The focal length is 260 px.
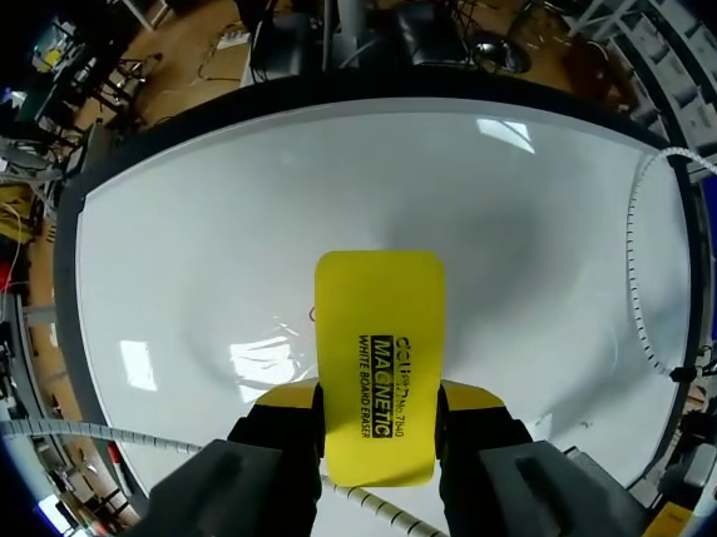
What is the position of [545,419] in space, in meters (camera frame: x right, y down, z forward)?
(0.165, 0.138, 0.163)

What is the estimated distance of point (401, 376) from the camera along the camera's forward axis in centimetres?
8.9

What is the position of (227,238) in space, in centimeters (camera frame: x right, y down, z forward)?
(-10.0, -2.3, 18.3)

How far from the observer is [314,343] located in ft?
0.581

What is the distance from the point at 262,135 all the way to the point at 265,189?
0.048m

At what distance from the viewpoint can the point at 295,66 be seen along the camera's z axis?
2.142ft

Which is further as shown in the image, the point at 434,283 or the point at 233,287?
the point at 233,287

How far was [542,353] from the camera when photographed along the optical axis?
166 millimetres

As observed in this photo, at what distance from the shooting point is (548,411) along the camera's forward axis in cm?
16.3

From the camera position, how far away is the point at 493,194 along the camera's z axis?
172mm

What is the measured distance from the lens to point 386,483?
87 mm

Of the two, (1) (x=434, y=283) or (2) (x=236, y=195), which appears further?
(2) (x=236, y=195)

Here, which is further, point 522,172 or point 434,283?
point 522,172

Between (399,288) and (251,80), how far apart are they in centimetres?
92.2

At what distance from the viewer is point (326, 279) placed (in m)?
0.095

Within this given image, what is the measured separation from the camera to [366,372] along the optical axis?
0.296ft

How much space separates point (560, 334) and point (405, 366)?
0.168 m

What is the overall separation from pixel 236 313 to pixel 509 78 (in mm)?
324

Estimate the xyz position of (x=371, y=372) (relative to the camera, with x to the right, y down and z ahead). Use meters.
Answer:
(0.004, 0.037, 0.090)

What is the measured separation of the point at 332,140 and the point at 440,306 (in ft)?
0.487

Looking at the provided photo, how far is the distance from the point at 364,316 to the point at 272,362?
12.1cm
